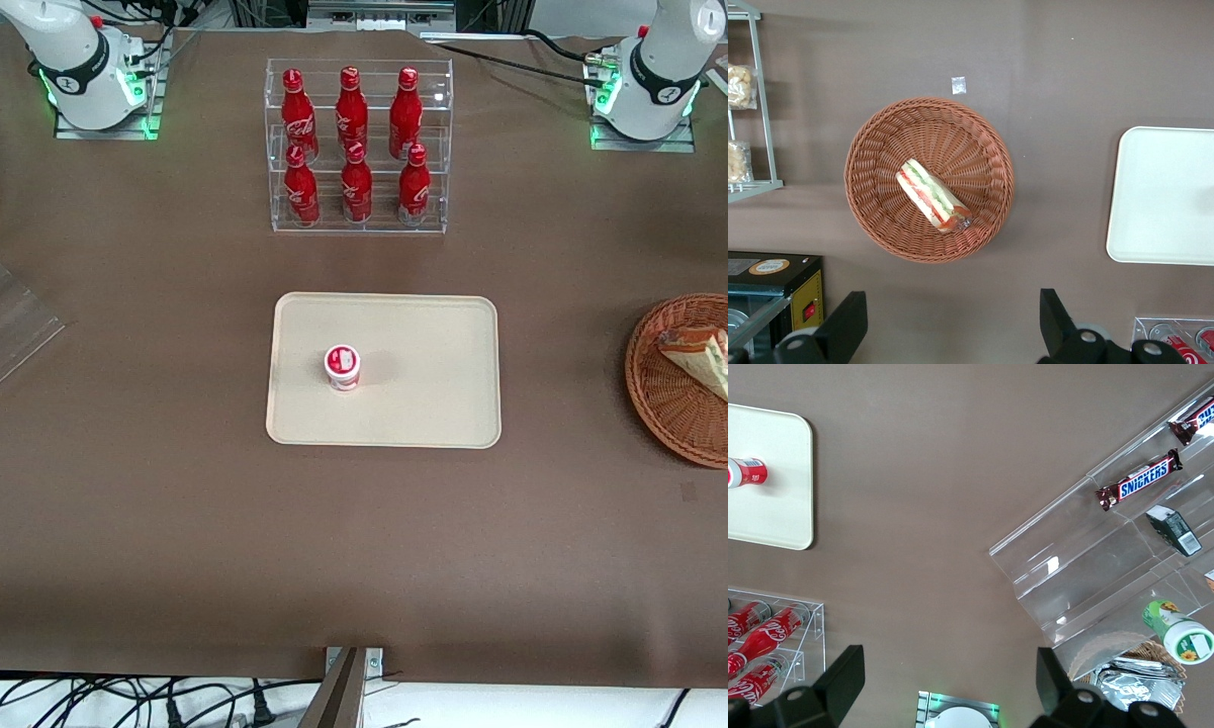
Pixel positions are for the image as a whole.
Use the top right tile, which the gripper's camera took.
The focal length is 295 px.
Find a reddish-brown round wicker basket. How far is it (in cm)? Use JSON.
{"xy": [880, 227], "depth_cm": 54.7}
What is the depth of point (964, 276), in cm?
60.1
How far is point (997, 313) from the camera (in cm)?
61.5
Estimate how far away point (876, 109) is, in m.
0.55
